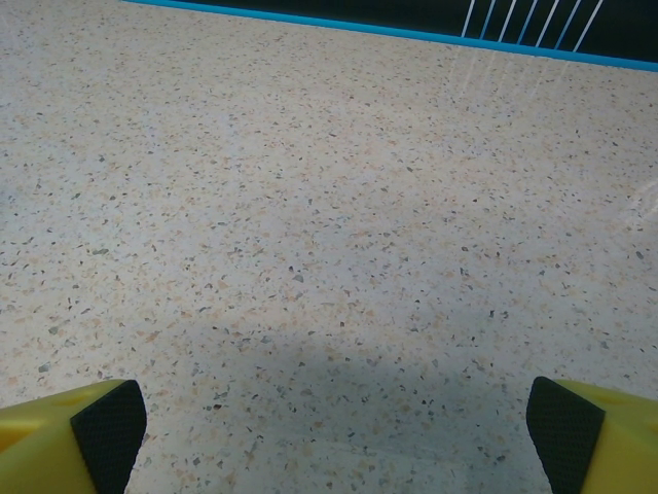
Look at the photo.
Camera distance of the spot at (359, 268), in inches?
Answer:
8.0 inches
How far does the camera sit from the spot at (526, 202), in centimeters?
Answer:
23.9 centimeters
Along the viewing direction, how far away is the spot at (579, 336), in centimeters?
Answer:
18.7 centimeters
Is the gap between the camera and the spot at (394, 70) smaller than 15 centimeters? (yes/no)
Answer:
no
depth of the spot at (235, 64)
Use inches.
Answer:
12.5 inches
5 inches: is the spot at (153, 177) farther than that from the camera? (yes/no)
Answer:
yes
